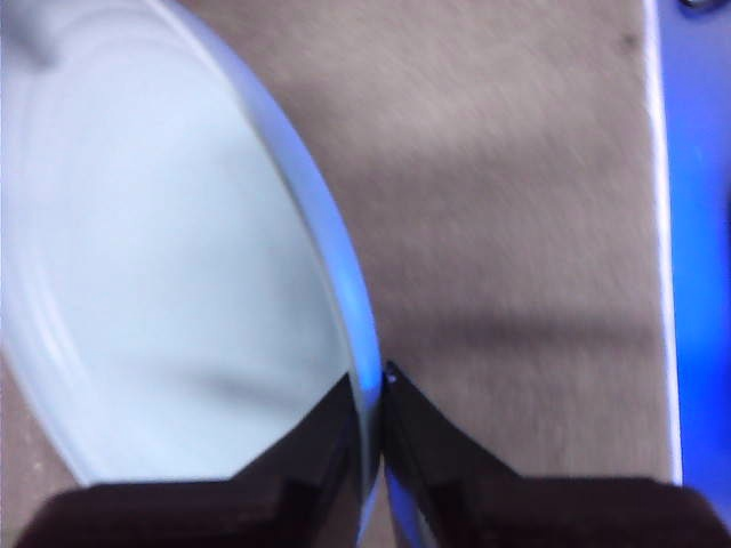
The spot at [115, 341] is at a depth of 19.9cm.
Checking the spot at [535, 364] against the spot at [246, 19], the farther from the camera turns out to be the spot at [246, 19].
When the spot at [306, 122] and the spot at [279, 153] are compared by distance to the camera, the closer is the spot at [279, 153].
The camera sees the spot at [508, 142] at a depth of 25.6cm.
